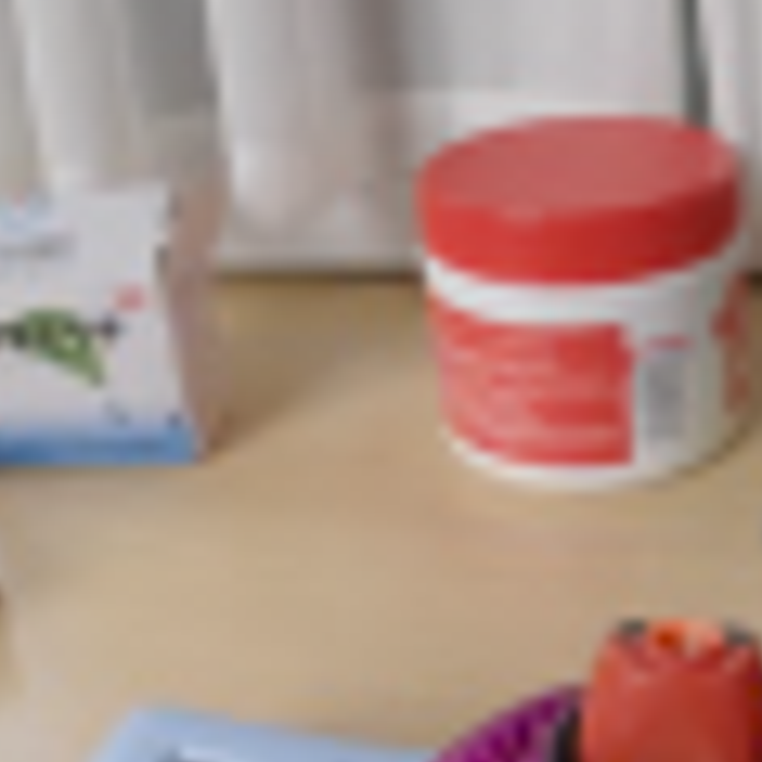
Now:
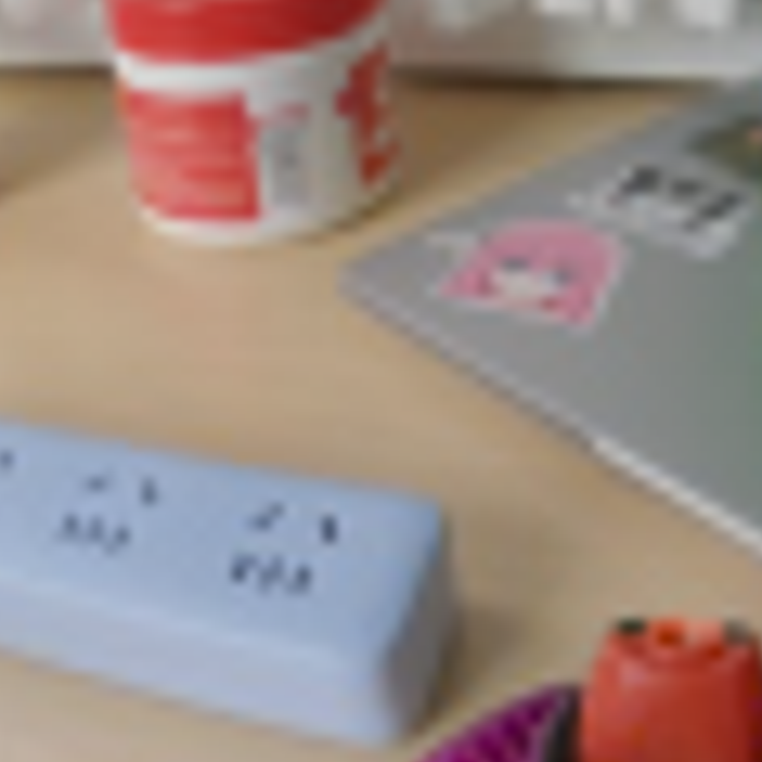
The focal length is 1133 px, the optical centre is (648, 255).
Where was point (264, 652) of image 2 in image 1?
out of view
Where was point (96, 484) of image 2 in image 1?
out of view
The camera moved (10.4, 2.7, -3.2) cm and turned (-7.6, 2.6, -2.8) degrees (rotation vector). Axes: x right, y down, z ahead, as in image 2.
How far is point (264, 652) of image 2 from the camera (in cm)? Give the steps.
Match in image 1: out of view, so can't triangulate
Estimated depth ≈ 19.1 cm
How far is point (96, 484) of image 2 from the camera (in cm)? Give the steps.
Match in image 1: out of view, so can't triangulate
Estimated depth ≈ 21.8 cm
